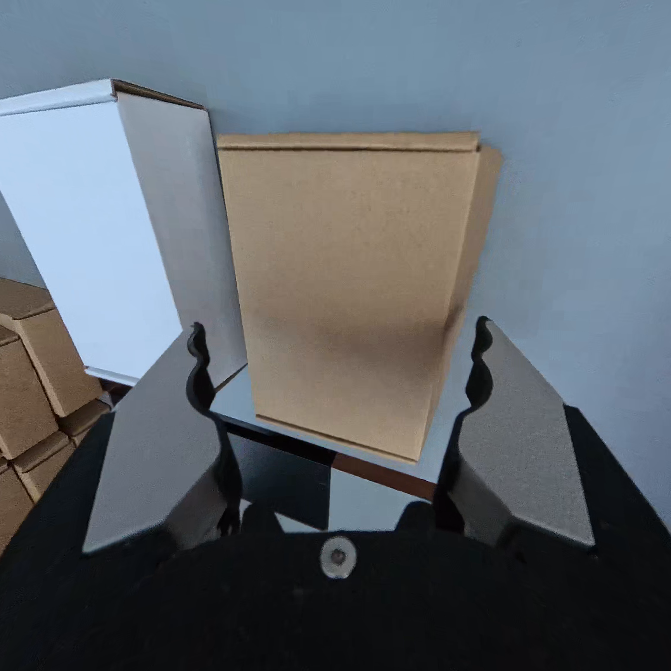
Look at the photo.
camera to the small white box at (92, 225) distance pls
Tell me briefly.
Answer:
The depth of the small white box at (92, 225) is 16.4 cm.
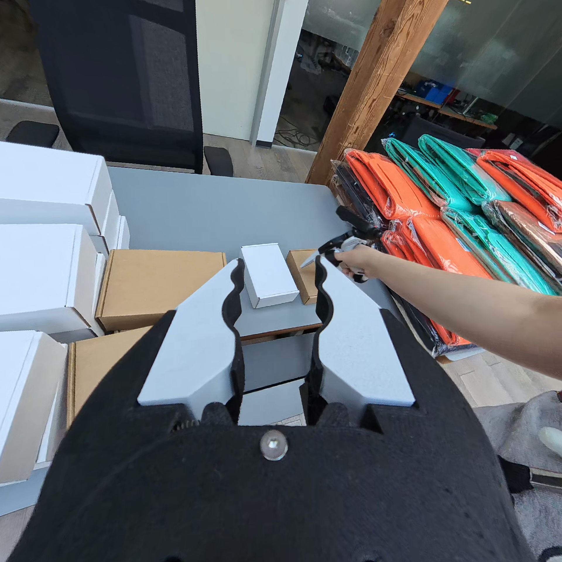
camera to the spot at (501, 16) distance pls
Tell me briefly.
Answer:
The depth of the spot at (501, 16) is 214.0 cm.
